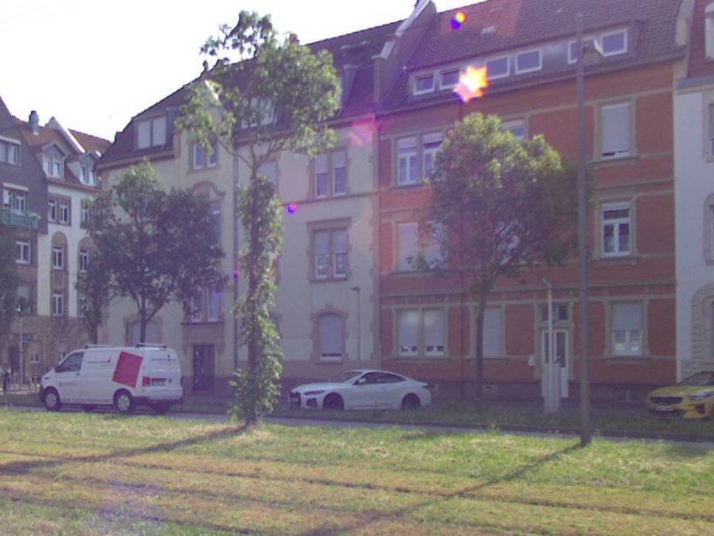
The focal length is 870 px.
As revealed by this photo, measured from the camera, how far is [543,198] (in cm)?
2534

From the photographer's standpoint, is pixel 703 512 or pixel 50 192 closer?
pixel 703 512

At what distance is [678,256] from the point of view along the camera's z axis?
3325cm

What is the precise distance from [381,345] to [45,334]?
3400 centimetres

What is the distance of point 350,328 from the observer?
38.4m

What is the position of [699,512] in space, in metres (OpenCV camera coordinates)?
(3.09, 2.22, 8.81)

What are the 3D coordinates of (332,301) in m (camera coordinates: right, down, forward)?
(-1.15, 1.43, 38.92)

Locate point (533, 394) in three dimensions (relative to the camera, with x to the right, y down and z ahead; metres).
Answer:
(6.45, 4.72, 34.89)

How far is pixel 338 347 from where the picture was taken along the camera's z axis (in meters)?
38.8

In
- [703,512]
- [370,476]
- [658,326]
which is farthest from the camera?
[658,326]

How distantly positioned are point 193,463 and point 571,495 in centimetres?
486

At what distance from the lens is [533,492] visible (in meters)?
9.58

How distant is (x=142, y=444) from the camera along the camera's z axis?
1389cm

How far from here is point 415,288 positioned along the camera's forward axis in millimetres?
37168

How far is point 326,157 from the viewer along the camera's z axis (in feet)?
130

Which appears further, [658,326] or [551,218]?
[658,326]

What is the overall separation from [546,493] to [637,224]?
84.4 feet

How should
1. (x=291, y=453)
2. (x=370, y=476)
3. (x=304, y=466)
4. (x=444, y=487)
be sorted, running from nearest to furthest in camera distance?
(x=444, y=487)
(x=370, y=476)
(x=304, y=466)
(x=291, y=453)

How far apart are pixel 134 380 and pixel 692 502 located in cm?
1741

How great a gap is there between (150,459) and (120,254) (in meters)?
19.5

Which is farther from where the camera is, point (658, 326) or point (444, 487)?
point (658, 326)

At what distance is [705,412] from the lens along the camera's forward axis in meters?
22.2

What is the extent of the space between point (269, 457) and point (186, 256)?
20.1 meters
